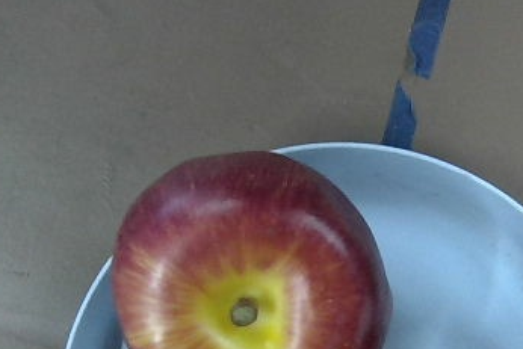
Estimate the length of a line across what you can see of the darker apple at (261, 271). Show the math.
Physical span ≈ 6.8 cm
Edge pixels: (126, 338), (365, 221)
Span in the image = sqrt((365 - 126)^2 + (338 - 221)^2) = 266 px
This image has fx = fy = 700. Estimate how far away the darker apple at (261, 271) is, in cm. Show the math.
Distance = focal length * physical span / span in the image = 700 * 6.8 / 266 = 17.9 cm
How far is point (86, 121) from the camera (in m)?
0.24
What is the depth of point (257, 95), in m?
0.24
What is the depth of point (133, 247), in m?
0.18
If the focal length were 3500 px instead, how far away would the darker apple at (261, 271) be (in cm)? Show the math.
Distance = focal length * physical span / span in the image = 3500 * 6.8 / 266 = 89.5 cm
